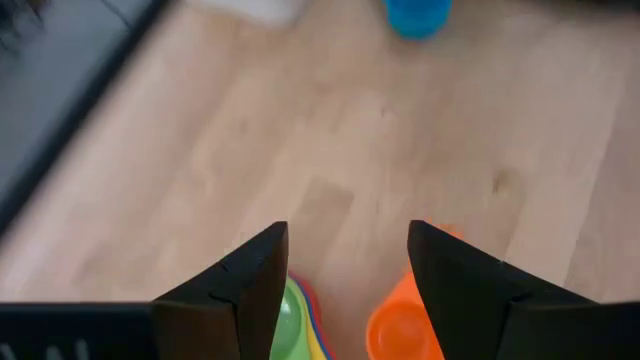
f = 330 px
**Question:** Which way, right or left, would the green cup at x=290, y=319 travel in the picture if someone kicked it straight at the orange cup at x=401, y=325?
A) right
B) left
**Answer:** A

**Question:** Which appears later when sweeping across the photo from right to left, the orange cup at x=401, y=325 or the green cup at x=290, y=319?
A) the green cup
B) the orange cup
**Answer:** A

